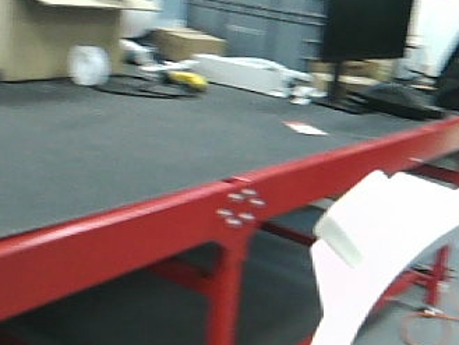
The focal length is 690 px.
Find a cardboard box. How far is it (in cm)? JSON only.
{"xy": [179, 43], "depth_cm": 235.4}
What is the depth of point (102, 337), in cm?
220.9
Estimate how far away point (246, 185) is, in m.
1.304
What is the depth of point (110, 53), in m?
2.100
